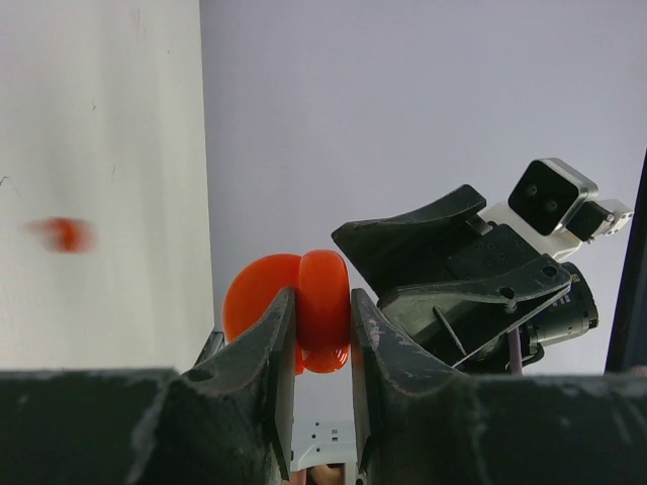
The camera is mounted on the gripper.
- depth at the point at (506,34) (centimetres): 75.6
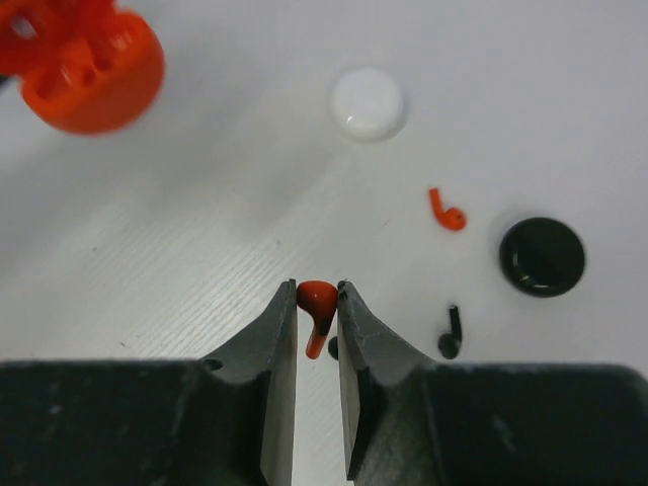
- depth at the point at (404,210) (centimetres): 25.9
